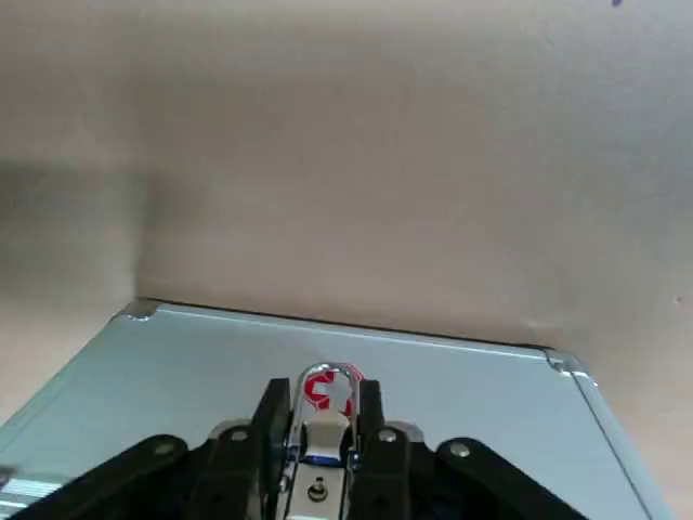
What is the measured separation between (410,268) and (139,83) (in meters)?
0.15

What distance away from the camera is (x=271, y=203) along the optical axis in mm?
202

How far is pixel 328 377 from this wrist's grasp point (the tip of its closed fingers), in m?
0.03

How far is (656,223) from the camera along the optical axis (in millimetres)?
188

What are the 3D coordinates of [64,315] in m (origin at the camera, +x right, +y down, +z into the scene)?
(-0.169, 0.030, 0.248)

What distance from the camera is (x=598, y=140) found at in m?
0.17

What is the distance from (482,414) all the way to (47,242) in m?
0.24

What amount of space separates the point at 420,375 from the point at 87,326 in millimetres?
199

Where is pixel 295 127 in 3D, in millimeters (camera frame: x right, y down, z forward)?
(-23, -61, 184)

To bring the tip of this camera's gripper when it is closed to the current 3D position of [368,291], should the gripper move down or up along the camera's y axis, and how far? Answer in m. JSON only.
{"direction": "up", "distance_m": 0.037}

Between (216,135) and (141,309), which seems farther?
(141,309)

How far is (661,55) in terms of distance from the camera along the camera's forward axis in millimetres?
158

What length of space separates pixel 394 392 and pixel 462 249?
0.07 metres

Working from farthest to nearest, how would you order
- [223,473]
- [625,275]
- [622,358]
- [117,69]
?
[622,358] > [625,275] > [117,69] > [223,473]

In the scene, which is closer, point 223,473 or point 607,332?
point 223,473

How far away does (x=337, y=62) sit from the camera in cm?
17.0

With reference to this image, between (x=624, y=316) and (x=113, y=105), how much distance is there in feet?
0.87

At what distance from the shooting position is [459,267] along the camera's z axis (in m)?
0.21

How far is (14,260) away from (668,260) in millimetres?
339

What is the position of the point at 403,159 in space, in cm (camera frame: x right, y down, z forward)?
(2.4, -4.7, 18.6)

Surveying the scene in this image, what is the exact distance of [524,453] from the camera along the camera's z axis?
15.8 cm

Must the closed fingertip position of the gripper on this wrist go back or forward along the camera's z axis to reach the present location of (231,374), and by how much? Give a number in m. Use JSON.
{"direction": "forward", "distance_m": 0.028}

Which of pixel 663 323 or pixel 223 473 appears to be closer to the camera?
pixel 223 473

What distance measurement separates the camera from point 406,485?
3.22 inches

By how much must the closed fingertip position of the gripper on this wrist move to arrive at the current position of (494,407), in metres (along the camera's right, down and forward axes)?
(0.070, 0.010, 0.022)

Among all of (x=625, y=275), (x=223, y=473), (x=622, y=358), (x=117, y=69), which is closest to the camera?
(x=223, y=473)

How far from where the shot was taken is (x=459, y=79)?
0.554ft
